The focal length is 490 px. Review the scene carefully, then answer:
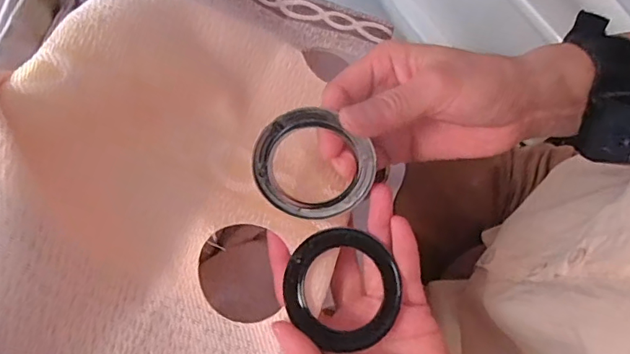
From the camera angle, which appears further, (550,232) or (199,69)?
(550,232)

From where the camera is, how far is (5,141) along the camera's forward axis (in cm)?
19.5

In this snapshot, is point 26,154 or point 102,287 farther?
point 102,287

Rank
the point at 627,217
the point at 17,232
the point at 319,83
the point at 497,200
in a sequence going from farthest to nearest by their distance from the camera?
the point at 497,200 → the point at 319,83 → the point at 627,217 → the point at 17,232

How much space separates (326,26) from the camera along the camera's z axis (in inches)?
14.24

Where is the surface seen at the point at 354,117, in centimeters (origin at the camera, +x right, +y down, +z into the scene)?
(1.9, -2.9, 24.0)

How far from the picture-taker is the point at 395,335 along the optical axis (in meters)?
0.27

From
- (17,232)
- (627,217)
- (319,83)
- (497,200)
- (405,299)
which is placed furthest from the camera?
(497,200)

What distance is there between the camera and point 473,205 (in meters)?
0.42

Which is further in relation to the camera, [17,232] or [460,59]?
[460,59]

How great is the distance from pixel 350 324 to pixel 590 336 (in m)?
0.12

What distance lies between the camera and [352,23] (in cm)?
36.9

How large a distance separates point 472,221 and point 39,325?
1.111ft

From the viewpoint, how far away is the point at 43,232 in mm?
204

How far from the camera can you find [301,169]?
29.9 cm

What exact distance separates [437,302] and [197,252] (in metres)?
0.24

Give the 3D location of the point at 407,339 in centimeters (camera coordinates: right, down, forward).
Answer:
(5.0, 8.8, 27.0)

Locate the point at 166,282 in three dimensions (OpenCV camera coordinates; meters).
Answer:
(-0.080, 0.057, 0.266)

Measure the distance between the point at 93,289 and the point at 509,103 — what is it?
0.23 metres

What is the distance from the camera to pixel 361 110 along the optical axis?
0.24 metres

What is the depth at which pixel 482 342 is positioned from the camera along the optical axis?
0.36 metres

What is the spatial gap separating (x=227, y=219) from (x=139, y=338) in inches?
2.90

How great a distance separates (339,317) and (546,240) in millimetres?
158
